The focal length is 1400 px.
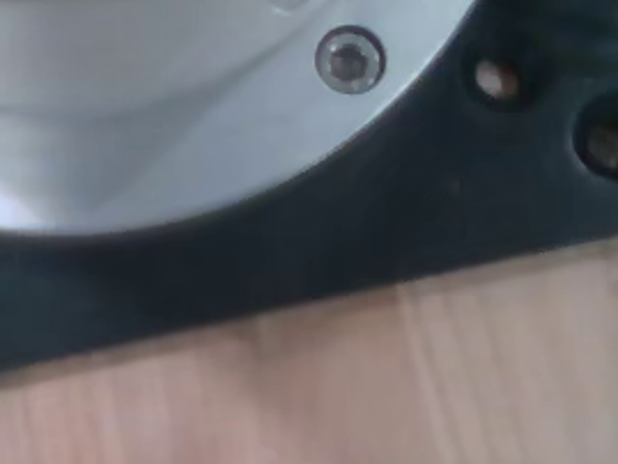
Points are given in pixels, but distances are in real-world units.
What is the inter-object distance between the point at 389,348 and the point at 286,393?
0.01 m

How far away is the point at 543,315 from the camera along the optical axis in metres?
0.19

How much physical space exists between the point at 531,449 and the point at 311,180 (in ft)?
0.15

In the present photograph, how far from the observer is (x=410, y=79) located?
0.572 feet

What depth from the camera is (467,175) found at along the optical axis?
0.18 metres

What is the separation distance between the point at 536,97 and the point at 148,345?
0.06 metres

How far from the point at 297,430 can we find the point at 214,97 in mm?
45

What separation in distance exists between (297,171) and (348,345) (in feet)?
0.09

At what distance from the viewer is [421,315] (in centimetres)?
18.6

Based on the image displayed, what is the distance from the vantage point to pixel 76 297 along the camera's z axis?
17.7cm

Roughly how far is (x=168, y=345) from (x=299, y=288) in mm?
19

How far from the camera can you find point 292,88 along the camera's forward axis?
0.17 metres

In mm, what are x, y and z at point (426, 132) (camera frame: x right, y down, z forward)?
(15, -13, 185)

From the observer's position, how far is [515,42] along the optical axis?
190 mm

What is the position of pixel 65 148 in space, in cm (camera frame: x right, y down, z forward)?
(-2.9, -1.0, 16.9)

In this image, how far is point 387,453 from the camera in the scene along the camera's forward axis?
182 mm

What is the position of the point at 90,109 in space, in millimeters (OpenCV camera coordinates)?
(-26, -15, 168)

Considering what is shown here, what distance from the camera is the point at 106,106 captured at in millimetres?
168
